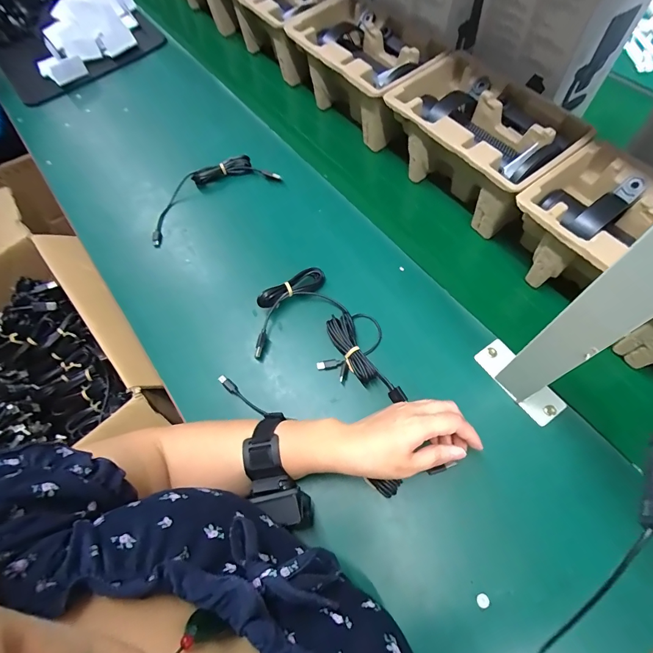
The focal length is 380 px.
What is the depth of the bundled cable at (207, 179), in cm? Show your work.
Edges: (152, 243), (279, 174)
Real size ≈ 21.9 cm
Size in pixels = √((279 - 152)² + (243 - 174)²) = 145 px
Distance = focal length · real size / size in pixels = 380 · 21.9 / 145 = 57.4 cm
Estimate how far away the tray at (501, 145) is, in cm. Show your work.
Edges: (406, 81), (534, 182)
Real size ≈ 22.2 cm
Size in pixels = √((534 - 406)² + (182 - 81)²) = 163 px
Distance = focal length · real size / size in pixels = 380 · 22.2 / 163 = 51.8 cm
